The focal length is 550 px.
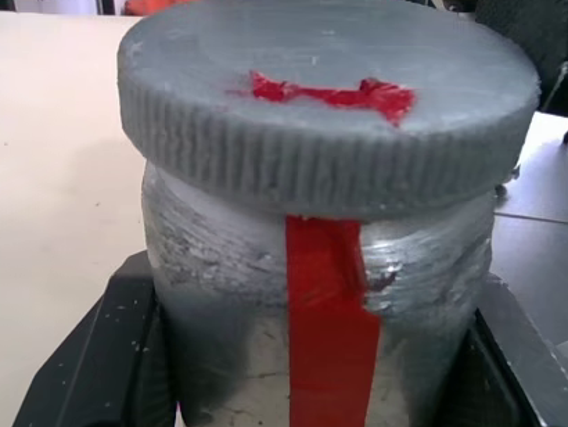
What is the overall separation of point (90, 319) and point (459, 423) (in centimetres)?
5.0

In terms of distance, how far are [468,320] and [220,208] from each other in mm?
34

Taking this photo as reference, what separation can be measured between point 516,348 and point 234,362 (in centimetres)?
3.3

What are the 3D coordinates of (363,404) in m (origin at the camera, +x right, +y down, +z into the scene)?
(0.009, 0.023, 0.065)

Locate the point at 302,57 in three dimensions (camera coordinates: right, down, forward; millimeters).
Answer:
(2, -18, 63)

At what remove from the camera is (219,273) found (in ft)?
0.196

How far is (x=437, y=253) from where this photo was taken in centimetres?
5.9

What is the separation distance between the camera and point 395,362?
0.206 ft

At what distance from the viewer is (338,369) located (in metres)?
0.062

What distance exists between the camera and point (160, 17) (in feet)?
0.230

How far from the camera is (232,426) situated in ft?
0.232

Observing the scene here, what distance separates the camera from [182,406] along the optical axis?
0.263 feet

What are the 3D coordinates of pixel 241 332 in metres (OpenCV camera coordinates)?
(-0.005, 0.013, 0.062)

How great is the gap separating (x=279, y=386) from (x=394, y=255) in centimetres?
2.1

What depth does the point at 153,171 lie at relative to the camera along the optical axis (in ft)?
0.209

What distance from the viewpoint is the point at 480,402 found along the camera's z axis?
6.7cm
